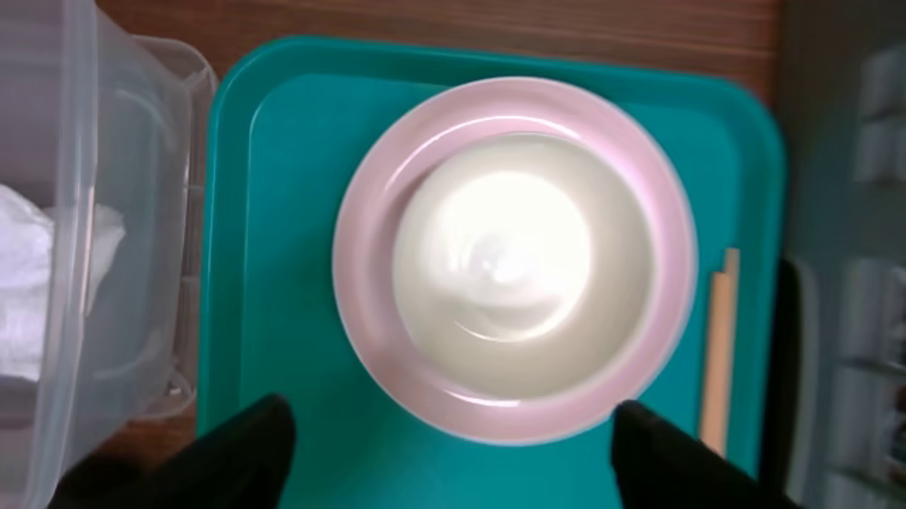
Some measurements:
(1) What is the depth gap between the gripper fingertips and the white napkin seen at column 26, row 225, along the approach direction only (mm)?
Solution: The white napkin seen at column 26, row 225 is 117 millimeters ahead.
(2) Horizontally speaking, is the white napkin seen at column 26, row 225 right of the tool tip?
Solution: No.
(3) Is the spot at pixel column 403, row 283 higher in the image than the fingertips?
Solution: Yes.
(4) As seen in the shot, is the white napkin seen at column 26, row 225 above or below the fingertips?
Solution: In the shot, the white napkin seen at column 26, row 225 is above the fingertips.
